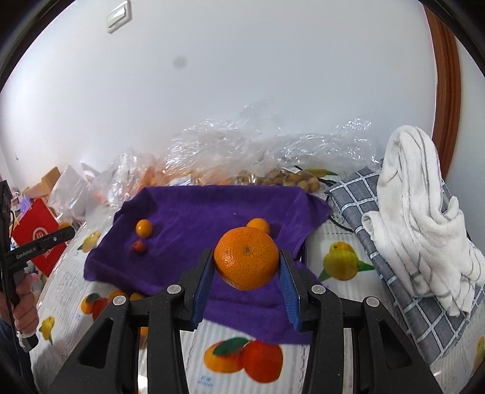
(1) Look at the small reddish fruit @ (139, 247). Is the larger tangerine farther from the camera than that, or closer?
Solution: Closer
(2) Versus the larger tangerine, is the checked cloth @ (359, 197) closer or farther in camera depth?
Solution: Farther
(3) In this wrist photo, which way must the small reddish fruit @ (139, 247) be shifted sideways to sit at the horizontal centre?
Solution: Right
